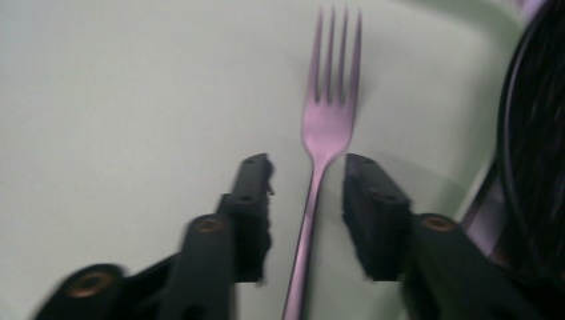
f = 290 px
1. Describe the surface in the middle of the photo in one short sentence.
It is a smooth, plain, pale surface with a slightly greenish tint.
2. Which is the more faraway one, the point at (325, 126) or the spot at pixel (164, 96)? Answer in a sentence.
I think the spot at pixel (164, 96).
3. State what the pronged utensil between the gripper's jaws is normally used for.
It is normally used for picking up food and eating it.
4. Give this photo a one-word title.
Fork
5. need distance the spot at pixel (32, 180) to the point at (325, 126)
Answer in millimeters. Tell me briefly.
About 179 millimetres.
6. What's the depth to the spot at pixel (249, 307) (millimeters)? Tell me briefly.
Somewhere near 136 millimetres.
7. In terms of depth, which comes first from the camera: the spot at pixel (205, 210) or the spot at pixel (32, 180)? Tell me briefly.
Should be the spot at pixel (205, 210).
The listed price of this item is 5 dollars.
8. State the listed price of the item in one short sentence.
The listed price is 5 dollars.
